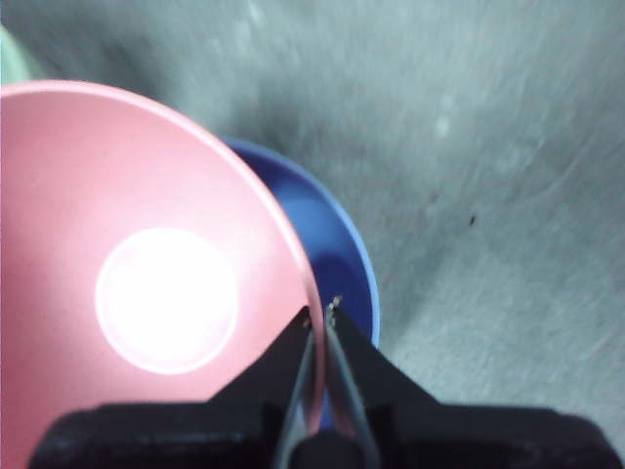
sensor-to-point (471, 67) distance - 25 centimeters.
farther item, the blue bowl @ (337, 254) vs the red bowl @ (138, 283) - The blue bowl.
more distant: point (79, 247) or point (507, 390) - Point (507, 390).
estimated 3D distance, the red bowl @ (138, 283) to the blue bowl @ (337, 254) - 9 centimeters.
camera-to-point (305, 89) distance - 26 centimeters.
